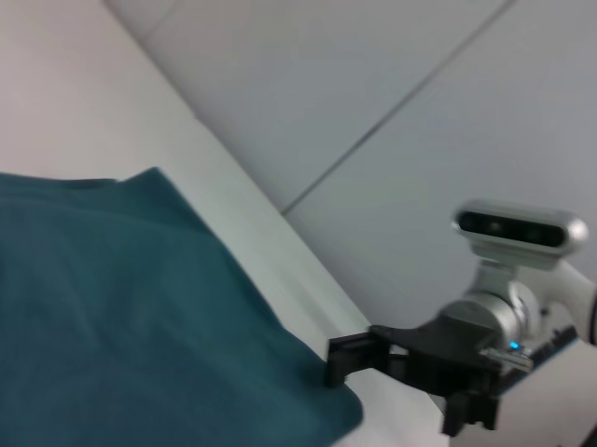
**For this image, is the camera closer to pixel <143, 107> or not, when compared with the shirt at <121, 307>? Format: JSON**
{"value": false}

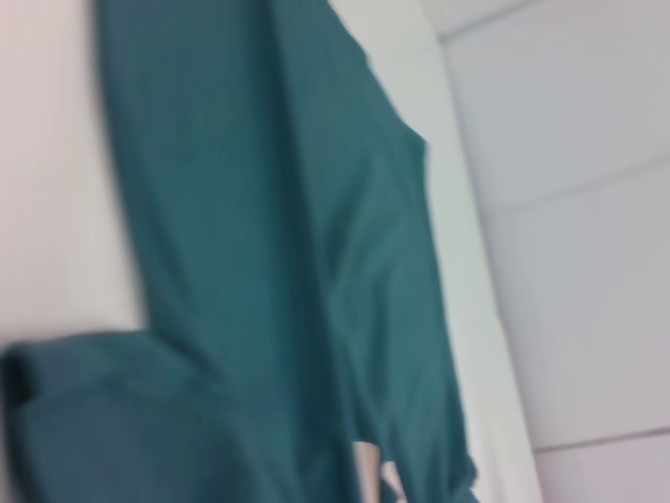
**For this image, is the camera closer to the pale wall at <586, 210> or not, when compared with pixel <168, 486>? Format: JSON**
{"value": false}

